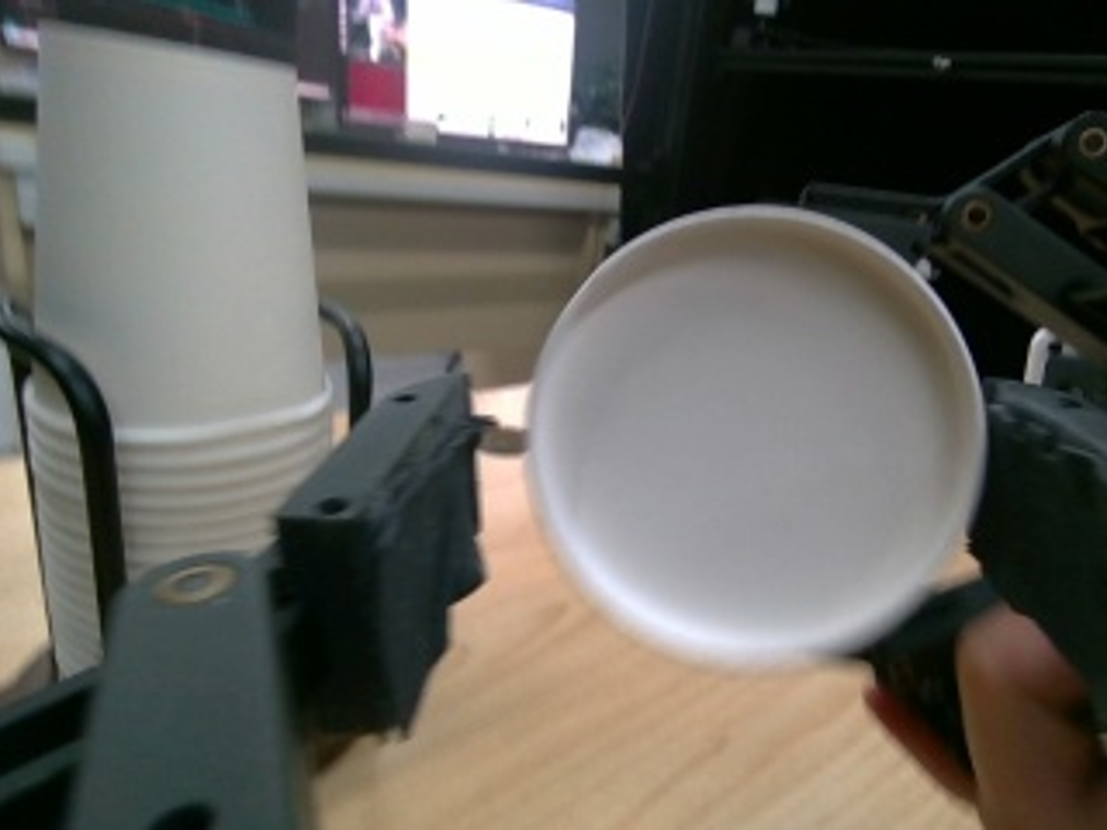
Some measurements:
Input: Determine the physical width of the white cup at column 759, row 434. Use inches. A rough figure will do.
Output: 2 inches
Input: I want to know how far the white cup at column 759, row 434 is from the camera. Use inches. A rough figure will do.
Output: 4 inches
